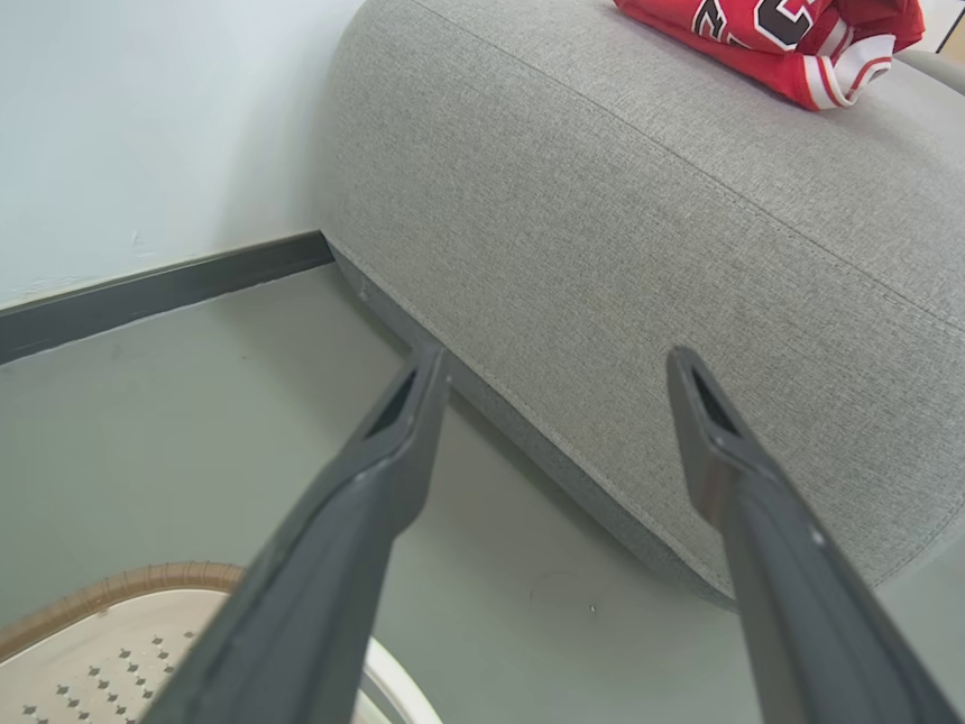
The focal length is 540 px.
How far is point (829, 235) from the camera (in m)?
0.278
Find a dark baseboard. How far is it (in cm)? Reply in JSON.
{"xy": [56, 315], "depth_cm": 42.5}
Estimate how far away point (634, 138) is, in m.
0.309
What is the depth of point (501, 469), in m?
0.495
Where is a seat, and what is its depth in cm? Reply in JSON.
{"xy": [674, 198], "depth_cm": 29.8}
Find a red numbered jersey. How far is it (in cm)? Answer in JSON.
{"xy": [764, 5], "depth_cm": 32.7}
